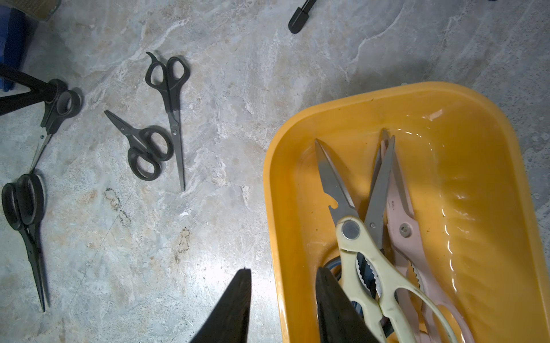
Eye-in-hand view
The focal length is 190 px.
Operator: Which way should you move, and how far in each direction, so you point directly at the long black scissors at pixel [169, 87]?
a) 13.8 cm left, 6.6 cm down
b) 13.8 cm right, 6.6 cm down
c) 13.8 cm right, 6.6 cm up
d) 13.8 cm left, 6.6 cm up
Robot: d)
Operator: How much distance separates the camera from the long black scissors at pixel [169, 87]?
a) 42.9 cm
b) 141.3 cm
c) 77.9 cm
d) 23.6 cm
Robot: d)
